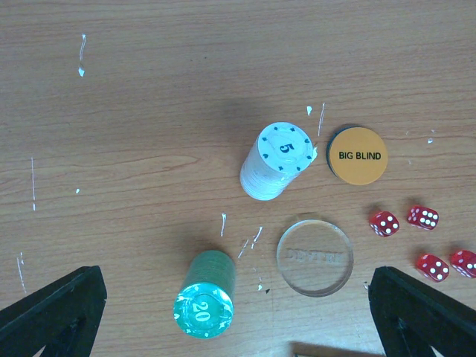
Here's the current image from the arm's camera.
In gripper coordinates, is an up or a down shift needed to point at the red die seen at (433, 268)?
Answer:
down
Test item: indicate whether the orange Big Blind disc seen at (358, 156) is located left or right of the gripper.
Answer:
right
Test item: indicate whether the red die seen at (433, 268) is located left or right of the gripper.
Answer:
right
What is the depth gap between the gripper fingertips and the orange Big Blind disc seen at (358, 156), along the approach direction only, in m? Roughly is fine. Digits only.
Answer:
0.15
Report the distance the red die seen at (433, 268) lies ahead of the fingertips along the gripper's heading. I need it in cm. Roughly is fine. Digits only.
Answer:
10
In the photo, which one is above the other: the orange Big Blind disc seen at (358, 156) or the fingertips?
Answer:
the orange Big Blind disc seen at (358, 156)
